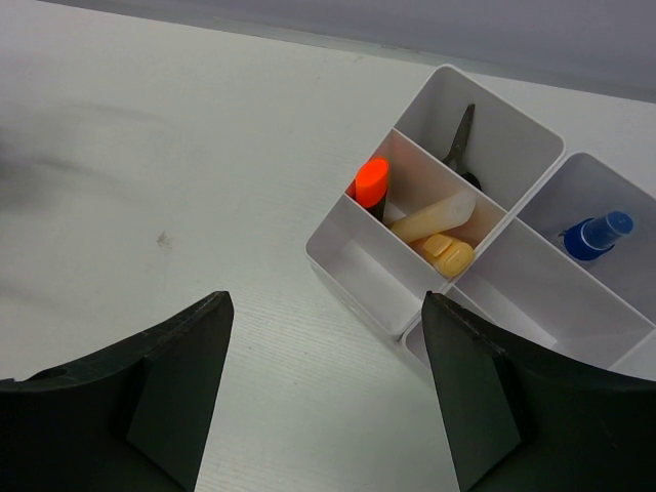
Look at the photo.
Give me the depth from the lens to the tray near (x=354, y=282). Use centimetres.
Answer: 34.9 cm
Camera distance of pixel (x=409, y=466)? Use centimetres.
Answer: 30.1 cm
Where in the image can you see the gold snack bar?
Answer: not in frame
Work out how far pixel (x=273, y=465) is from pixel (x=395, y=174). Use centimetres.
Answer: 24.6 cm
